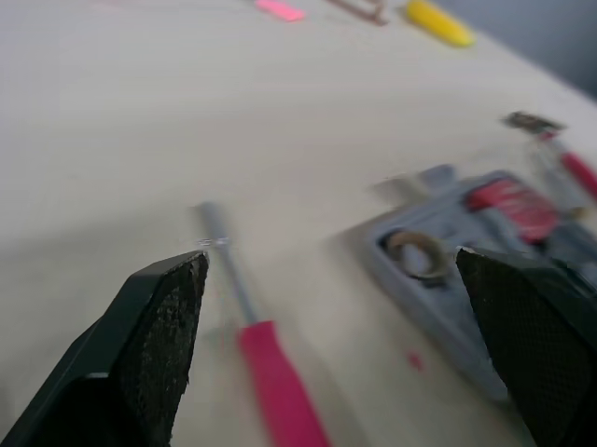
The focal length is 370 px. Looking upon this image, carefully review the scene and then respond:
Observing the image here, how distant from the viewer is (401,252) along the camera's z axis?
0.743 ft

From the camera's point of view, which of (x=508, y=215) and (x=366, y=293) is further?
(x=508, y=215)

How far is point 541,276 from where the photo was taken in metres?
0.074

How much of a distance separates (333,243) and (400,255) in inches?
1.63

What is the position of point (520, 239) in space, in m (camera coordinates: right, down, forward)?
(0.164, 0.011, 0.274)

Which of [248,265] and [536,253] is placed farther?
[536,253]

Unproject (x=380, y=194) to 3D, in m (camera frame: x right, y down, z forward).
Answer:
(0.059, -0.023, 0.281)

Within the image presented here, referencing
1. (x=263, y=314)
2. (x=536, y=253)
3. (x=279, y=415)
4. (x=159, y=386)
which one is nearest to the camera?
(x=159, y=386)

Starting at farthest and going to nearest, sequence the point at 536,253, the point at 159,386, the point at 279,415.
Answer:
the point at 536,253 → the point at 279,415 → the point at 159,386

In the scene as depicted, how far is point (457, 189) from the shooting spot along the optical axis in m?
0.292

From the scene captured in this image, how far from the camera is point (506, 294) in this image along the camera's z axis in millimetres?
81

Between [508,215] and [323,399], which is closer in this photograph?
[323,399]

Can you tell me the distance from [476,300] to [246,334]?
0.328 feet

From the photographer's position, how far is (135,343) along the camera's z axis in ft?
0.199

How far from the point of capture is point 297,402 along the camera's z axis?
0.477 feet

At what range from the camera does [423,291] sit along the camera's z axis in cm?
20.6

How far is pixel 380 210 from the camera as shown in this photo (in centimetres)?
26.6

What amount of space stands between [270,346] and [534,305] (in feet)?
0.371

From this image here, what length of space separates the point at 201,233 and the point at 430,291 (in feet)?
0.445

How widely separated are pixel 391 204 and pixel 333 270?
8.6 centimetres

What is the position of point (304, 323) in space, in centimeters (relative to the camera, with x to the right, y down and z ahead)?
(0.1, 5.0, 18.5)

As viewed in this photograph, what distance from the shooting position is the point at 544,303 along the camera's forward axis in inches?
2.67

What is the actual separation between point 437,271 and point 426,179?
0.282 feet
